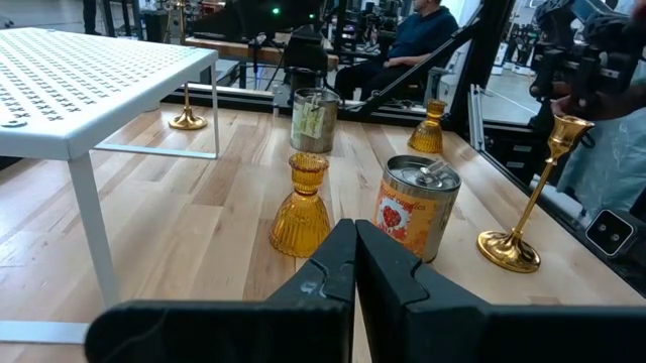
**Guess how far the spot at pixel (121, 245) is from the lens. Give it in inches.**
12.4 in

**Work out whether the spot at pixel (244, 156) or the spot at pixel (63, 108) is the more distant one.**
the spot at pixel (244, 156)

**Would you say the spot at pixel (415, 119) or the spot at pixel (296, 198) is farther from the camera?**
the spot at pixel (415, 119)

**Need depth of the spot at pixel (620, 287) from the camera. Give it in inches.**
13.8 in

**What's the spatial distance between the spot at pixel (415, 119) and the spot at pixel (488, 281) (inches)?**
19.1 in

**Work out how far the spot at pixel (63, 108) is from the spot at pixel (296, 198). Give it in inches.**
7.8 in

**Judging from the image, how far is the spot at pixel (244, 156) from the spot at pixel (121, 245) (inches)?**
9.5 in

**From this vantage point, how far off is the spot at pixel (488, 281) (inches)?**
13.2 in

